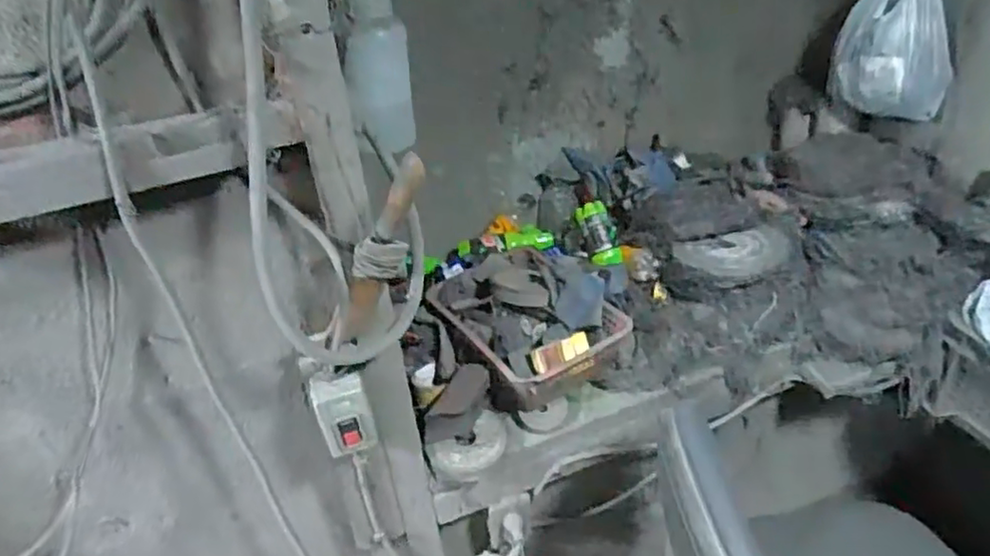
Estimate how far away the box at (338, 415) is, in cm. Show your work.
Edge pixels: (318, 376), (344, 456)
Real span ≈ 10.2 cm
Span in the image = √((344 - 318)² + (456 - 376)²) = 84 px
Focal length ≈ 650 px
Distance = focal length · real span / span in the image = 650 · 10.2 / 84 = 78.9 cm
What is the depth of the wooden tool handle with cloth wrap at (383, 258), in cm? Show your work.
Edge pixels: (402, 157), (365, 329)
Real span ≈ 18.5 cm
Span in the image = √((402 - 365)² + (329 - 157)²) = 176 px
Distance = focal length · real span / span in the image = 650 · 18.5 / 176 = 68.3 cm
